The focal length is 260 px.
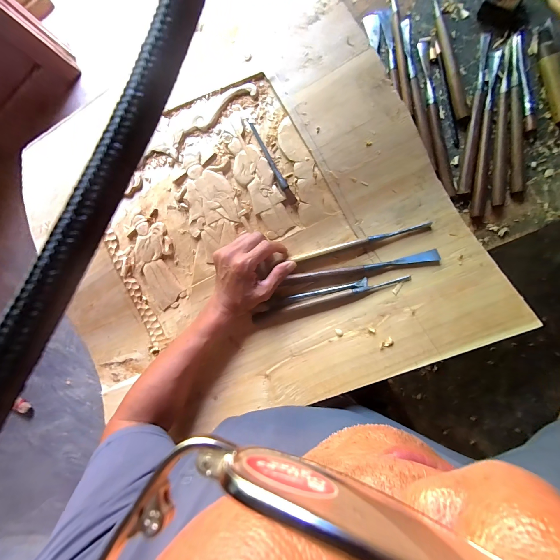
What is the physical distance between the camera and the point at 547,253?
0.80 metres

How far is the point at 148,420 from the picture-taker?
38.4 centimetres

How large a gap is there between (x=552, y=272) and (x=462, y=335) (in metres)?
0.69

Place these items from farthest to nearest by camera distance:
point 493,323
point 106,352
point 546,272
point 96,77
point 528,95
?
point 96,77, point 546,272, point 106,352, point 528,95, point 493,323

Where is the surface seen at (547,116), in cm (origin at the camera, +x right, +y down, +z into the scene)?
(40.4, -24.8, 39.0)

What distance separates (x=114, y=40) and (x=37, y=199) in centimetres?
133.6

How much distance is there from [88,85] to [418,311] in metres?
1.64

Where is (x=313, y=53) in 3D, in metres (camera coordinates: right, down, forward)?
(0.050, -0.336, 0.382)

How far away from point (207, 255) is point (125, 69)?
1.46 meters

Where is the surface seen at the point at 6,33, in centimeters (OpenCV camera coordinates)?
(-102.6, -92.8, 96.8)

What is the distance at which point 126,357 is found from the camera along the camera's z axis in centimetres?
51.2

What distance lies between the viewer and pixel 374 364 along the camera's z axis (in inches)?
15.17

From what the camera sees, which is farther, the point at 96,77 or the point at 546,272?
the point at 96,77

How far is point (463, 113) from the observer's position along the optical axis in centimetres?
40.0

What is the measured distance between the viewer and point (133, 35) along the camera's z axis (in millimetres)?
1366

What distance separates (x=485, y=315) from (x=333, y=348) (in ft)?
0.70

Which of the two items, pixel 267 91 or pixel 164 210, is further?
pixel 164 210

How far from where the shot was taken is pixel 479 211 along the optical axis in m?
0.40

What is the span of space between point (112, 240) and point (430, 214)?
542mm

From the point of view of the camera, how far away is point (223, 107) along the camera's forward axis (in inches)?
16.34

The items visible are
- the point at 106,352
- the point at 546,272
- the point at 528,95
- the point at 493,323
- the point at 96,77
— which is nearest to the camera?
the point at 493,323

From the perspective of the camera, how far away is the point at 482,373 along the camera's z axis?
84.9 centimetres
